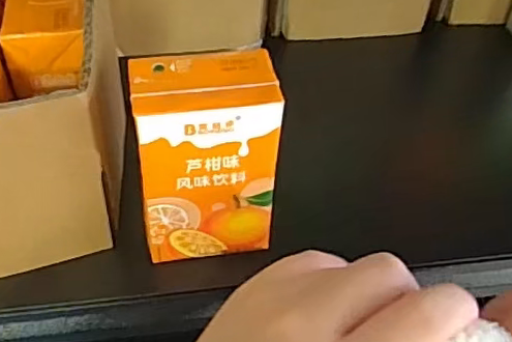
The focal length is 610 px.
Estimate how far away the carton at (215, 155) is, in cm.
29.9
